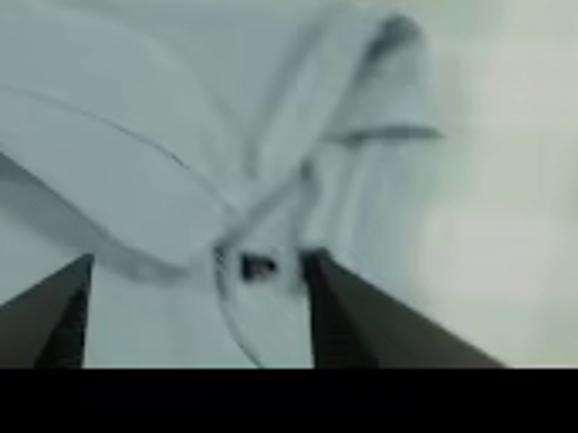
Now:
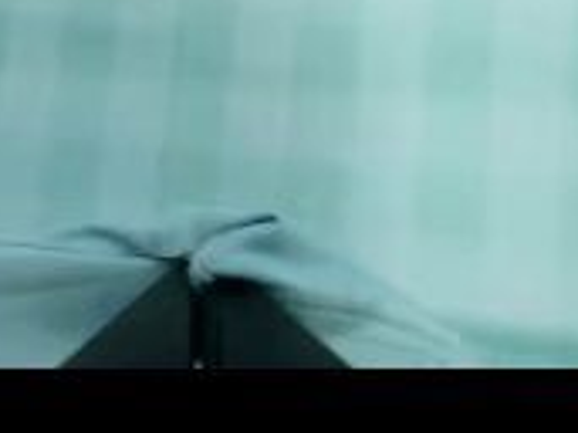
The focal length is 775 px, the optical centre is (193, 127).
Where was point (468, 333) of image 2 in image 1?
out of view
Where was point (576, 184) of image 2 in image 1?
out of view
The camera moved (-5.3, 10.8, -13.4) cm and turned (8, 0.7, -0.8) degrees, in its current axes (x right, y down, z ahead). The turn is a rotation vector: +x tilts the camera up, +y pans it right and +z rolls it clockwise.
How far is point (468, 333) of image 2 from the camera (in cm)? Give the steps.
In image 1: out of view, so can't triangulate
Depth ≈ 42.4 cm
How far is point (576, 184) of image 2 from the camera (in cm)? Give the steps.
In image 1: out of view, so can't triangulate
Depth ≈ 42.8 cm
